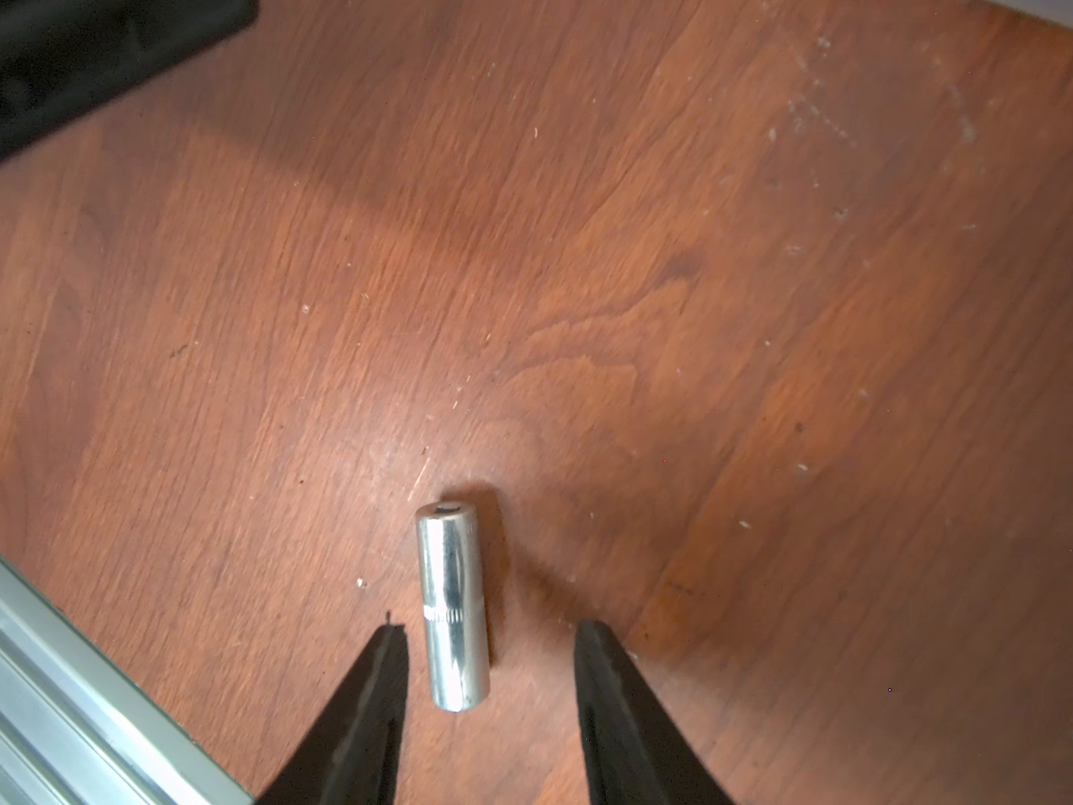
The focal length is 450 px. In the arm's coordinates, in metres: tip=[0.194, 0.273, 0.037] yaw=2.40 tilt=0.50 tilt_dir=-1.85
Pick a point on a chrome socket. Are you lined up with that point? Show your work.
Chrome socket: pixel (453, 606)
Where the gripper would land: (524, 588)
Gap right in the picture ≈ -0.016 m
Gap up in the picture ≈ -0.001 m
Picture right, in the arm's axes = (cos(yaw), sin(yaw)) = (cos(2.40), sin(2.40)) = (-0.737, 0.675)
Picture up, in the arm's axes = (-sin(yaw), cos(yaw)) = (-0.675, -0.737)
Move = gap right × picture right + gap up × picture up = -0.016 × (-0.737, 0.675) + (-0.001) × (-0.675, -0.737) = (0.012, -0.010) m
New position = tip + move = (0.194, 0.273) + (0.012, -0.010) = (0.206, 0.263) m
Length of the move = √(0.012² + (-0.010)²) = 0.016 m
Lined up (within 0.02 m)? 0.016 < 0.02, so yes
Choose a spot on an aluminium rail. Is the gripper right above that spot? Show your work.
Aluminium rail: pixel (12, 663)
Where the gripper would land: (524, 588)
Gap right in the picture ≈ -0.218 m
Gap up in the picture ≈ -0.058 m
Picture right, in the arm's axes = (cos(yaw), sin(yaw)) = (cos(2.40), sin(2.40)) = (-0.737, 0.675)
Picture up, in the arm's axes = (-sin(yaw), cos(yaw)) = (-0.675, -0.737)
Move = gap right × picture right + gap up × picture up = -0.218 × (-0.737, 0.675) + (-0.058) × (-0.675, -0.737) = (0.200, -0.104) m
New position = tip + move = (0.194, 0.273) + (0.200, -0.104) = (0.394, 0.169) m
Length of the move = √(0.200² + (-0.104)²) = 0.225 m
Lined up (within 0.02 m)? 0.225 ≥ 0.02, so no
